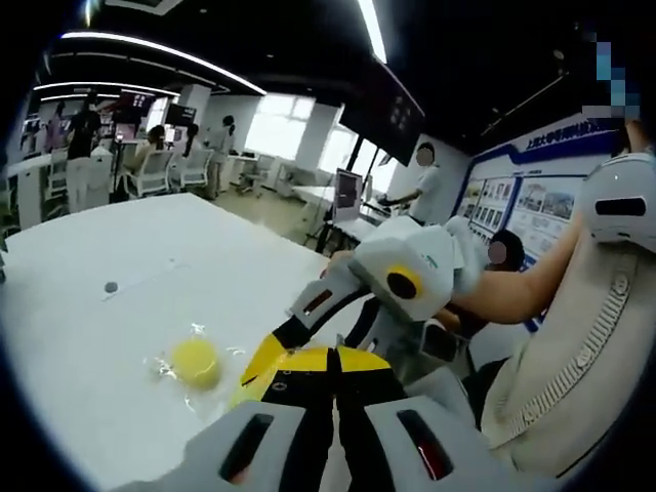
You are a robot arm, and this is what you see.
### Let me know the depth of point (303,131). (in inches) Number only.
187.8

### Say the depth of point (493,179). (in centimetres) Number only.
245.2

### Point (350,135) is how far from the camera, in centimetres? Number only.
459.7

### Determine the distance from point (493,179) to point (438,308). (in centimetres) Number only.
343.3

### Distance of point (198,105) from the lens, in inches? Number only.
179.6

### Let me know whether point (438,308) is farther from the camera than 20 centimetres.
nope

